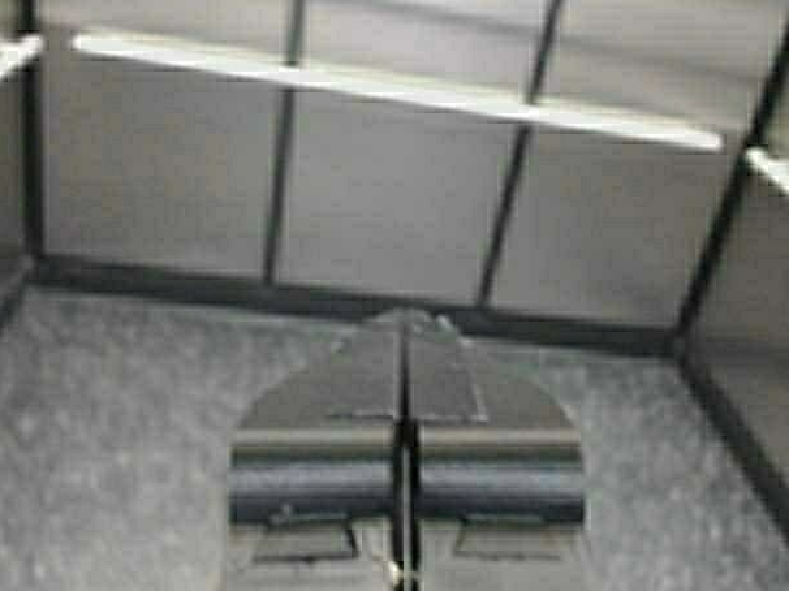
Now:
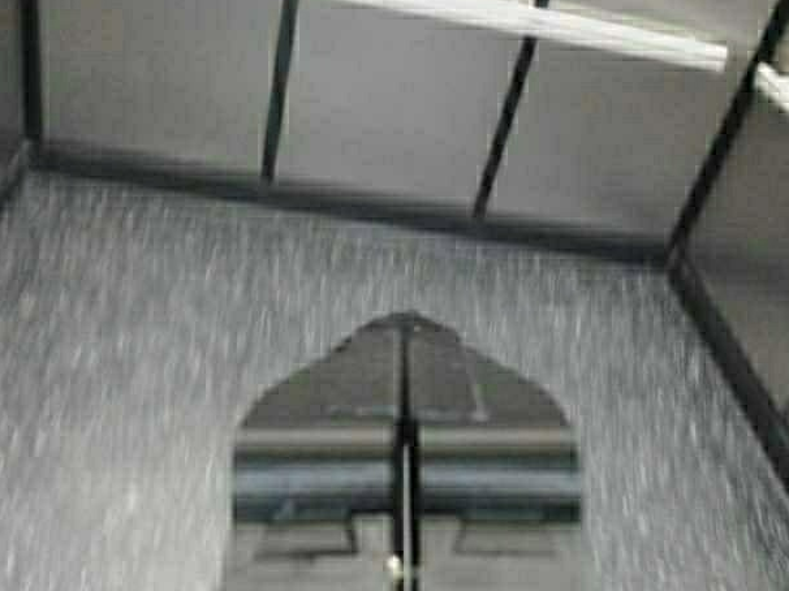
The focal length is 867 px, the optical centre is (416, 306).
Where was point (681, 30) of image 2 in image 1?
[672, 121]
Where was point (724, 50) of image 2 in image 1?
[714, 133]
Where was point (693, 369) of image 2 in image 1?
[709, 463]
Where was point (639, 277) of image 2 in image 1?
[648, 371]
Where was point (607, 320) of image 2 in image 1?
[617, 415]
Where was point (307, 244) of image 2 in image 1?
[310, 351]
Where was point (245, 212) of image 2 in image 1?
[246, 321]
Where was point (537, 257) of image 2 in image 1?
[542, 351]
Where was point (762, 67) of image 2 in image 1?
[754, 150]
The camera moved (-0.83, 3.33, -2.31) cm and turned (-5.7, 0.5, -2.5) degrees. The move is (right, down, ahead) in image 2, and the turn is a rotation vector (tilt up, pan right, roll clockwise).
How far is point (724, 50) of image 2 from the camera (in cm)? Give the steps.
In image 1: (714, 133)
Lens distortion: small
Corrected for the turn = (714, 133) rotated by (5.7, -0.5, 2.5) degrees = (722, 55)
Disparity in y = 55 - 50 = 5 px, too small to triangulate
Depth by eye ~ 195.8 cm
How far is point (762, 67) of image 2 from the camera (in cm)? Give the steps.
In image 1: (754, 150)
Lens distortion: small
Corrected for the turn = (754, 150) rotated by (5.7, -0.5, 2.5) degrees = (761, 75)
Disparity in y = 75 - 67 = 8 px, too small to triangulate
Depth by eye ~ 197.3 cm
